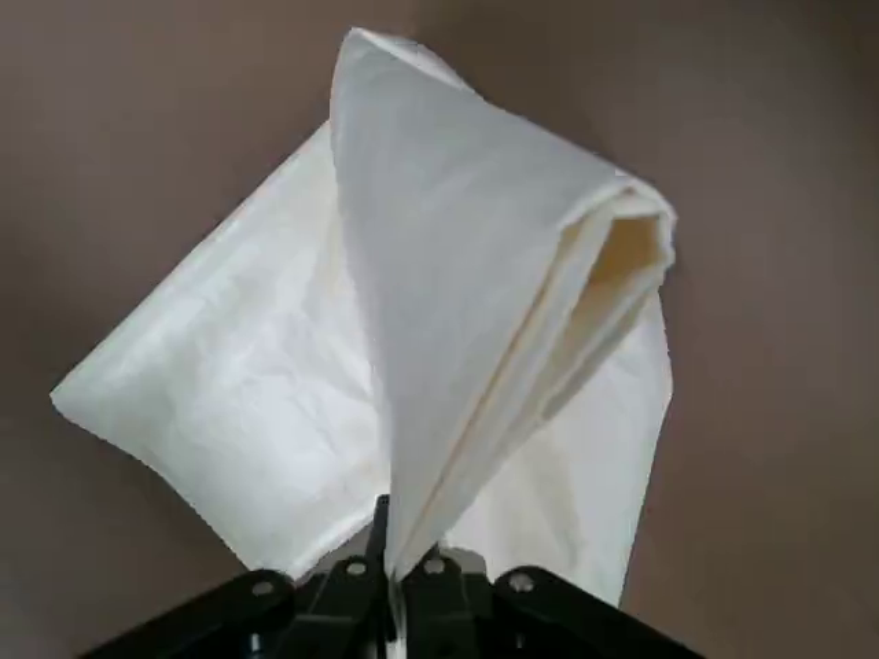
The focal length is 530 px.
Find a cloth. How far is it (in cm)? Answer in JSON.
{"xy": [429, 298], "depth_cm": 13.0}
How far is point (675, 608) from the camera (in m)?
0.447
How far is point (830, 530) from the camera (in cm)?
42.7
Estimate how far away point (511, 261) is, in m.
0.112
